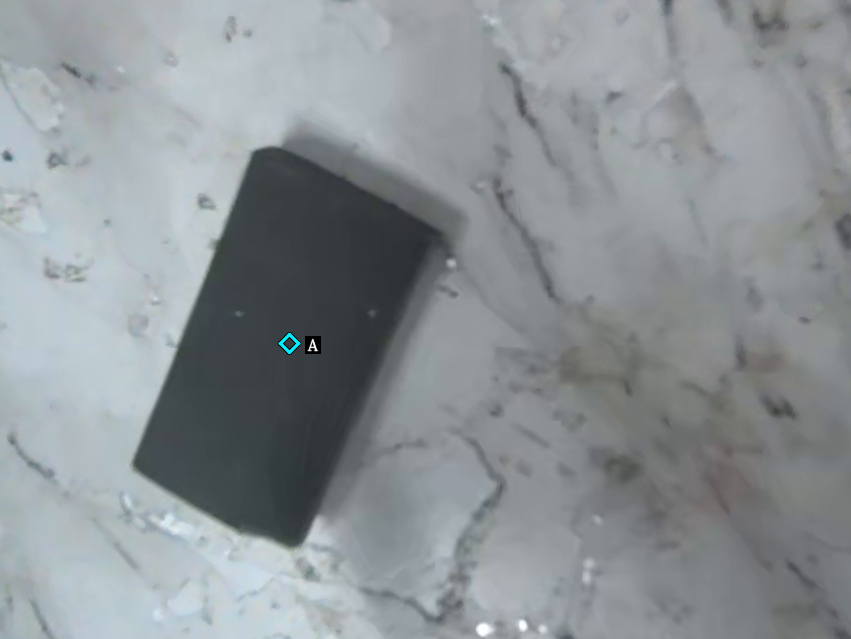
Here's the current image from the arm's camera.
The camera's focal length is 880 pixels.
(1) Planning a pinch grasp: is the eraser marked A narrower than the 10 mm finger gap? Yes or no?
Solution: No
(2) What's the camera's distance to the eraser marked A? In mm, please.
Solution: 112
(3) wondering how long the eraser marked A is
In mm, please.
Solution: 45
